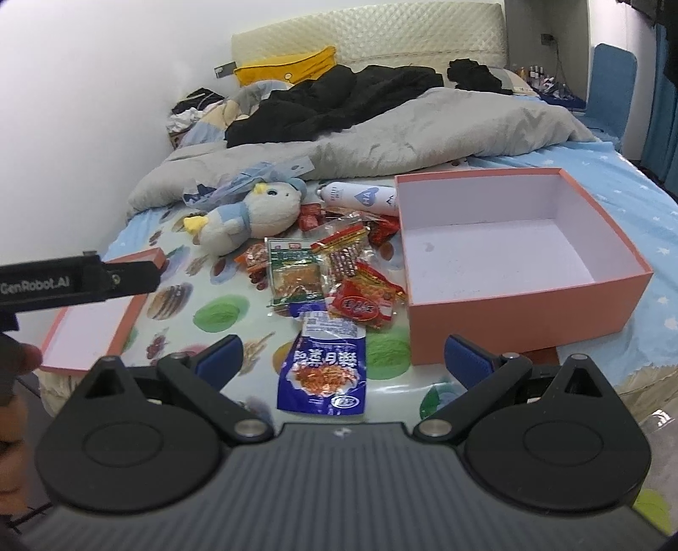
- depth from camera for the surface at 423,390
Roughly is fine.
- Measured from the camera, the surface at 423,390 is 14 in away.
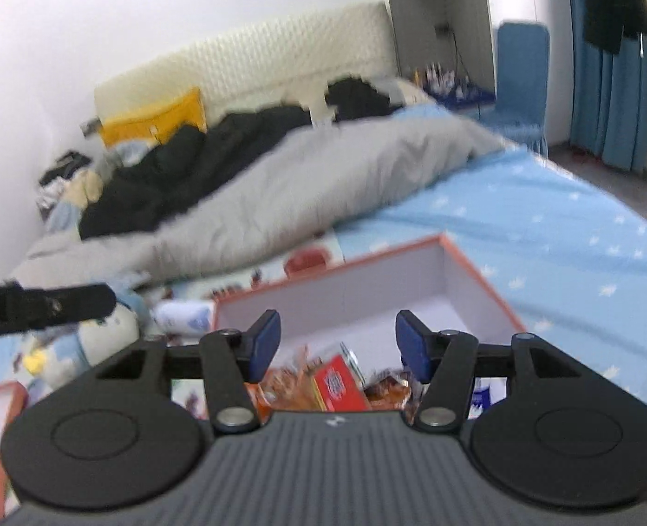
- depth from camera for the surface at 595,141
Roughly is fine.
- Measured from the camera, the surface at 595,141 is 65 in away.
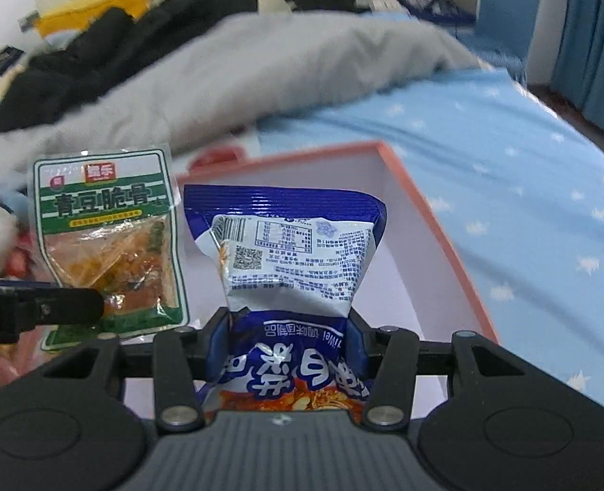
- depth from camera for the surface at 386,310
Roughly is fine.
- Measured from the camera, the surface at 386,310 is 14 in away.
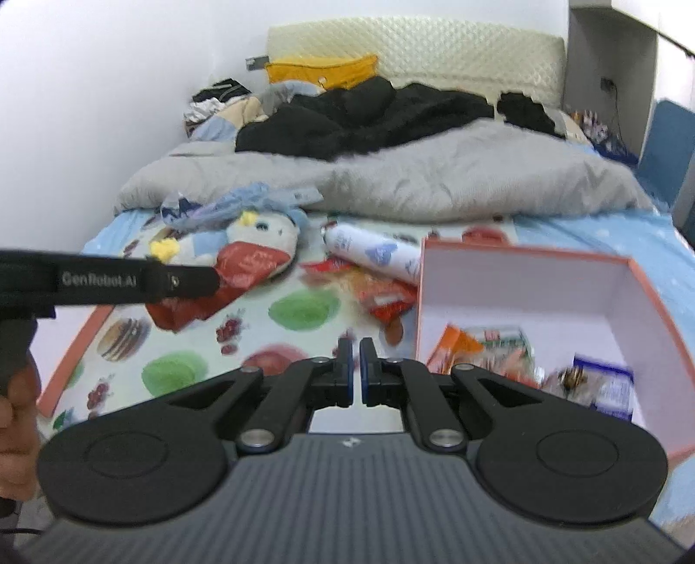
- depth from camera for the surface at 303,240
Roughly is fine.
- Measured from the camera, the surface at 303,240 is 24 in away.
